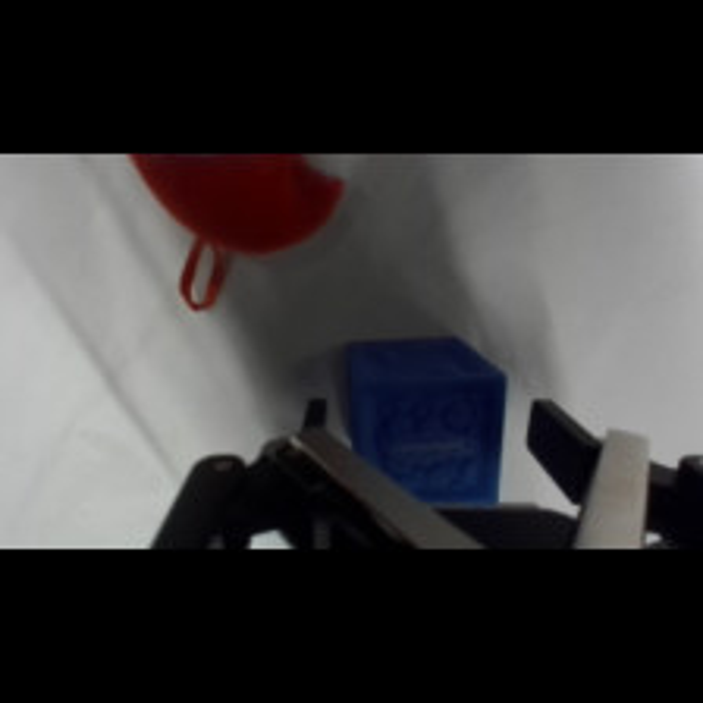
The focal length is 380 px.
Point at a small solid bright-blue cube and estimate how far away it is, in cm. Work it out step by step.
Location: (425, 412)
Edges: (353, 422), (503, 422)
Size in pixels = 503 - 353 = 150 px
Real size ≈ 5.5 cm
Depth = focal length · real size / size in pixels = 380 · 5.5 / 150 = 13.9 cm
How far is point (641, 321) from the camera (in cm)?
17.8
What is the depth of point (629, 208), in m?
0.162
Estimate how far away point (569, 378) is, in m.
0.185
